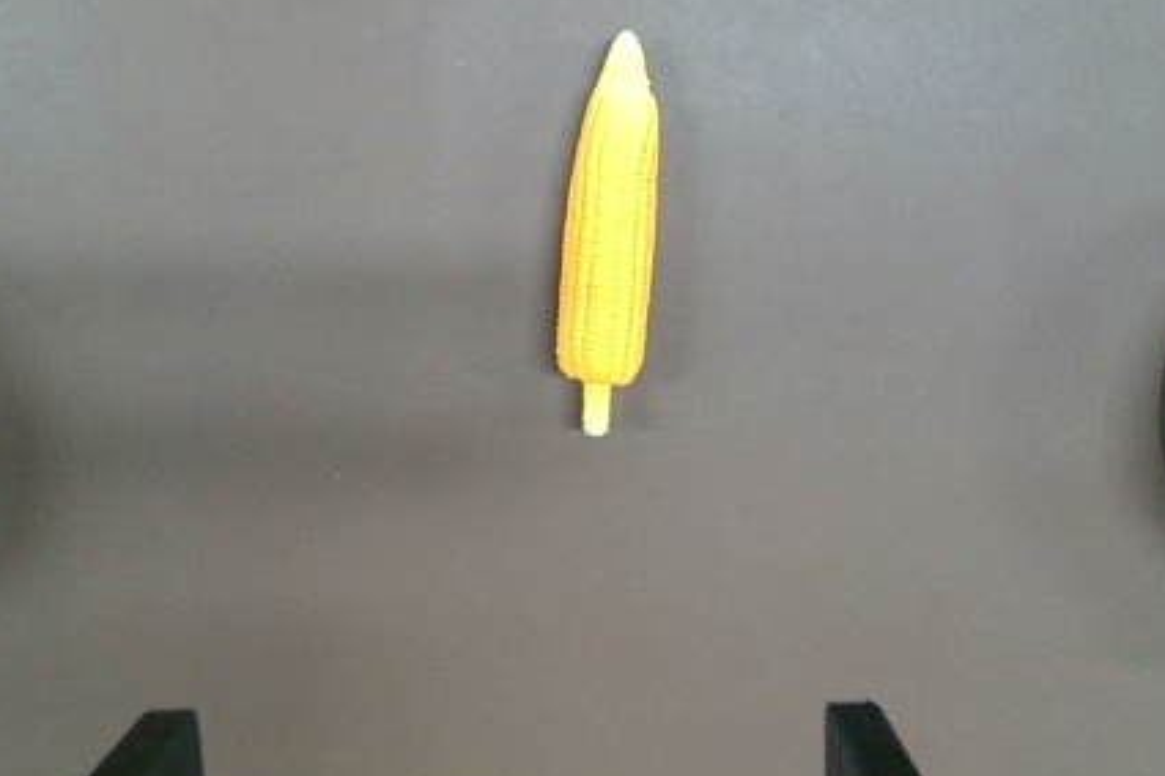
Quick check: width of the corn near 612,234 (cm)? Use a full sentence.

A grasp on the corn near 612,234 requires a jaw opening of about 4.7 centimeters.

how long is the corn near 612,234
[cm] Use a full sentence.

From one end to the other, the corn near 612,234 is roughly 20.9 centimeters.

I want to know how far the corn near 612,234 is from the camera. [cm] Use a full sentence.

Looking through the camera, the corn near 612,234 is about 53.3 centimeters away.

